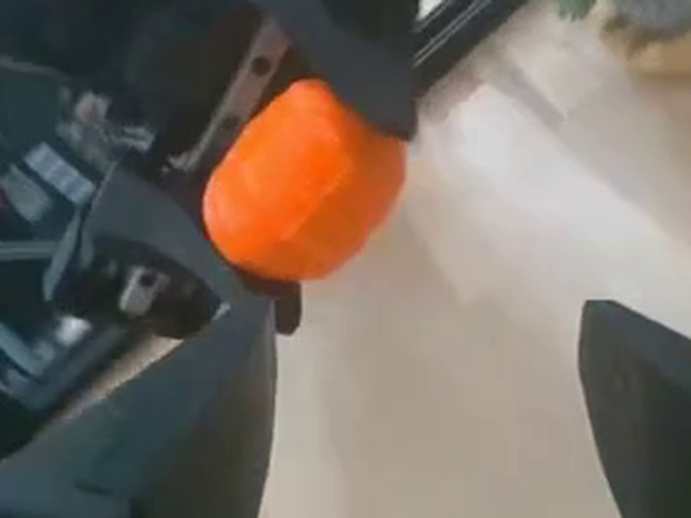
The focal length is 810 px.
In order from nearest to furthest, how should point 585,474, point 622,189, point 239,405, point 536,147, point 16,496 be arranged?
point 16,496 → point 239,405 → point 585,474 → point 622,189 → point 536,147

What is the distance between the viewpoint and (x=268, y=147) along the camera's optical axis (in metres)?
0.19

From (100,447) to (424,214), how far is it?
435mm

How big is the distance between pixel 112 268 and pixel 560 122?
0.29 metres

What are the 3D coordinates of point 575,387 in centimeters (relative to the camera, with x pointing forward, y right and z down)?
(32.5, 9.3, 5.1)

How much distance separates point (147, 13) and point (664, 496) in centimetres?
20.7

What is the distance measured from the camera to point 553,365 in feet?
1.12

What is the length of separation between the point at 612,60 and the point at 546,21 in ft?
0.35

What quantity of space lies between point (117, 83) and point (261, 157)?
0.08 meters

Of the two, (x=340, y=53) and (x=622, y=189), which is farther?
(x=622, y=189)

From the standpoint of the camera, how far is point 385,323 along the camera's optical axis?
1.469 ft

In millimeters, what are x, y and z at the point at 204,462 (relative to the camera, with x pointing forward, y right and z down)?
(69, -12, 17)

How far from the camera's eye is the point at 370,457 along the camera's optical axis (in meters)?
0.39

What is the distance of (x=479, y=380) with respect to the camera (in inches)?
14.42

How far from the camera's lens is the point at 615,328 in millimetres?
98

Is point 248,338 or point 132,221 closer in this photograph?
point 248,338

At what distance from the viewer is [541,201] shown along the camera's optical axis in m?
0.42

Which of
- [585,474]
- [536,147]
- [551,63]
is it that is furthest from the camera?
[551,63]

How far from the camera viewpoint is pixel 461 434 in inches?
13.87

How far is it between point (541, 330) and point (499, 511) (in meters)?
0.08

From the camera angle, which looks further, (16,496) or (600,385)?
(600,385)

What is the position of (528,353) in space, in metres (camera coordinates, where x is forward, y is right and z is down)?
(0.356, 0.081, 0.041)

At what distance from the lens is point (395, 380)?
1.345ft
